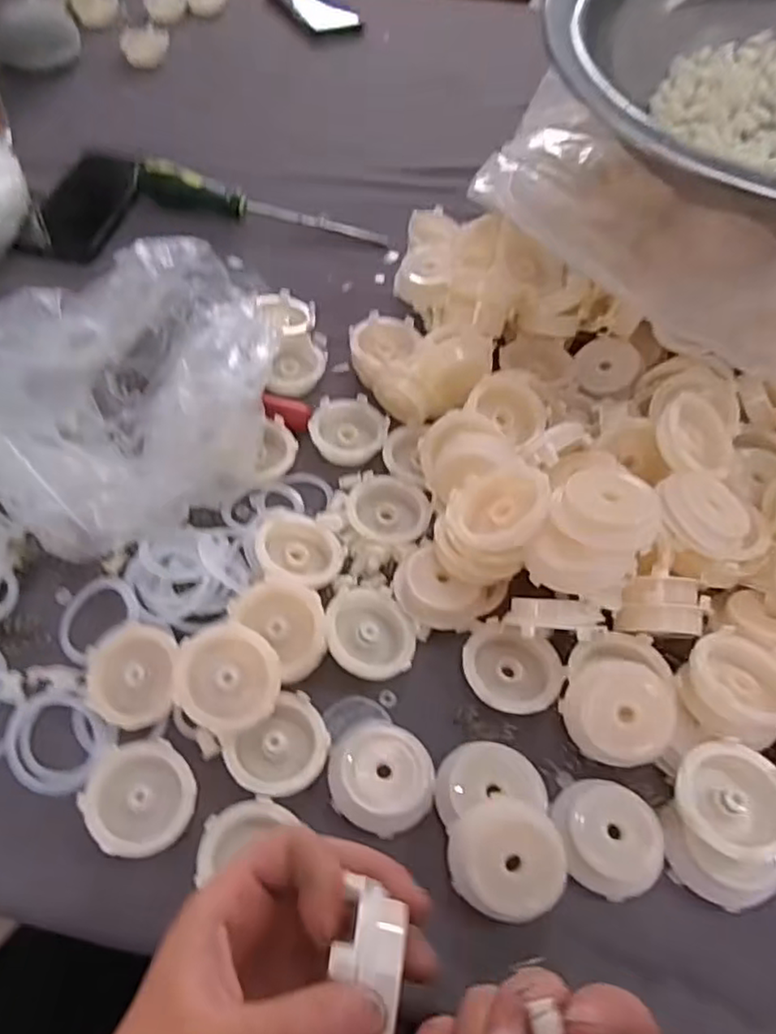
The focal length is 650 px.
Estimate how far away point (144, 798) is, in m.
0.325
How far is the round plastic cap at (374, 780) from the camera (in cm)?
33.7
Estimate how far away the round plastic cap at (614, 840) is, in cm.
32.2
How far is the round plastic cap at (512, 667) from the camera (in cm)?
36.9
